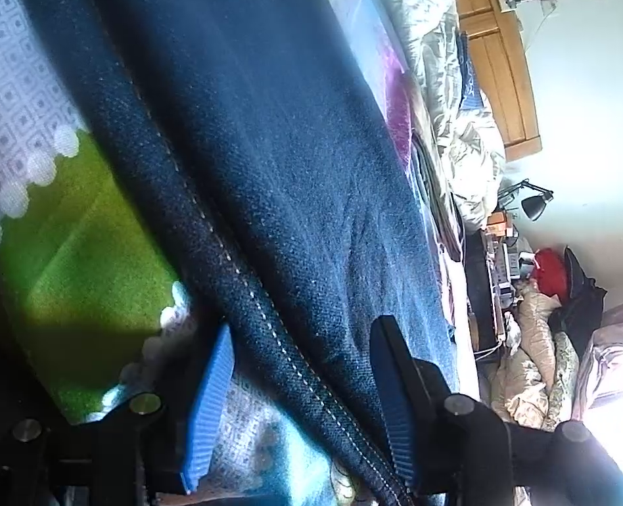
Can you tell how far the rumpled white quilt seen at (x=424, y=4) is from the camera in meters? Tell me briefly.
Answer:
About 1.21 m from the camera.
how far away is the rumpled white quilt seen at (x=424, y=4) from the wooden headboard seen at (x=496, y=30)
I need it in meters. Tell me briefly.
Answer:
Somewhere around 0.72 m.
If you measured straight from pixel (x=530, y=226) to pixel (x=572, y=148) with a ruler, what would you get in meters? Tell me briefly.
Answer:
Somewhere around 0.56 m.
Pixel (x=169, y=389) to pixel (x=566, y=257), how far in meters? Answer in a sentence.
Answer:
That's roughly 2.75 m.
Estimate the distance from the camera to the wooden headboard seen at (x=496, y=30). I need it in meters. Tell me briefly.
Answer:
1.65 m or so.
How far off is pixel (x=611, y=399) from whoever took this picture in meters? Tell me briefly.
Answer:
Around 1.78 m.
